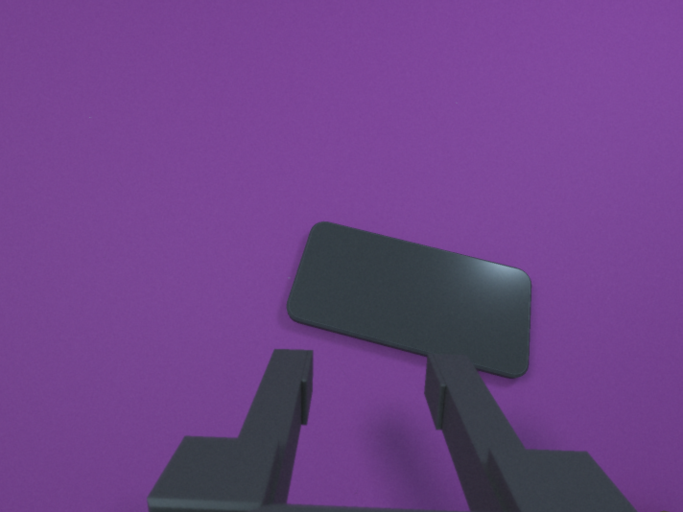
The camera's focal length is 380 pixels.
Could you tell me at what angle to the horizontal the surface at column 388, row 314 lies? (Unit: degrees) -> 0
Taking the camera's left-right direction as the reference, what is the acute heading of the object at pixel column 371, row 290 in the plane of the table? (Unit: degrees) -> 14
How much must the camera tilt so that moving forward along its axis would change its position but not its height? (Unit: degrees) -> 65
